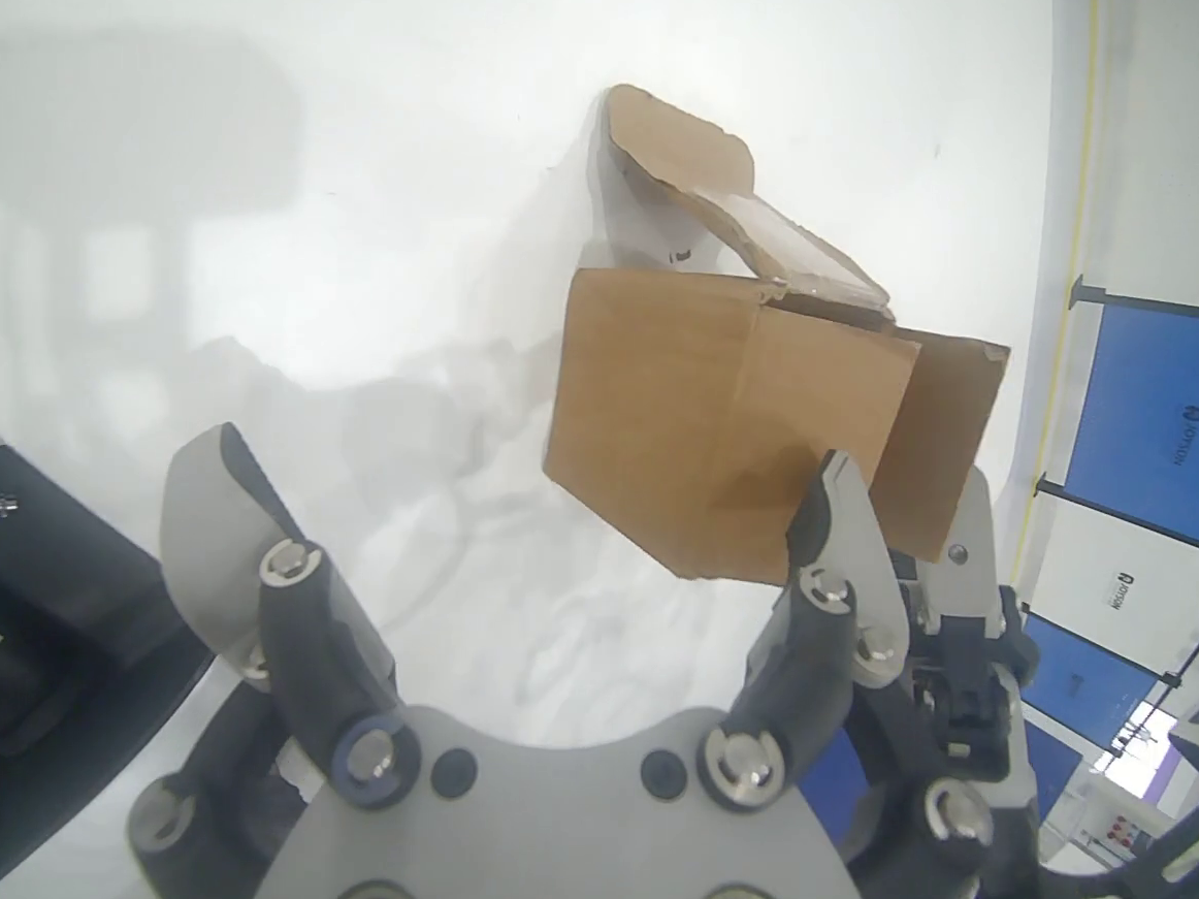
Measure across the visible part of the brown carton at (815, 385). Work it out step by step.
Actual span ≈ 13.8 cm
Endpoints: (568, 301), (978, 441)
Span in the image = √((978 − 568)² + (441 − 301)²) = 433 px
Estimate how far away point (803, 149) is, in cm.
22.2
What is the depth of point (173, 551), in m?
0.079
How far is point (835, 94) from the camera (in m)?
0.222
